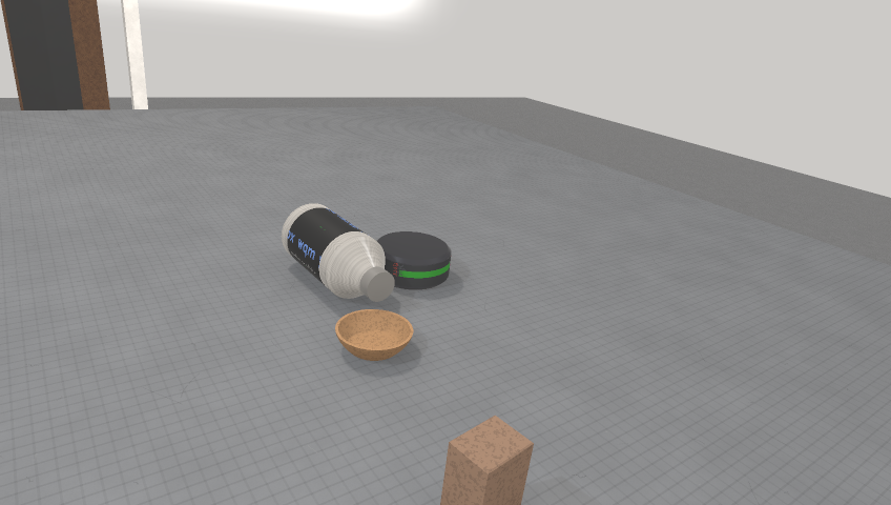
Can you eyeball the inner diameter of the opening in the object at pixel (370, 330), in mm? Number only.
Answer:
61
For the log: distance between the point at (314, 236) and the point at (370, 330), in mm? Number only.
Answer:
118
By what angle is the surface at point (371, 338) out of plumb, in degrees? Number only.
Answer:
90
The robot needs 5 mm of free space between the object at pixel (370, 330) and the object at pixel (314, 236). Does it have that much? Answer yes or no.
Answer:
Yes
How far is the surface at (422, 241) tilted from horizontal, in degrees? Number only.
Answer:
0
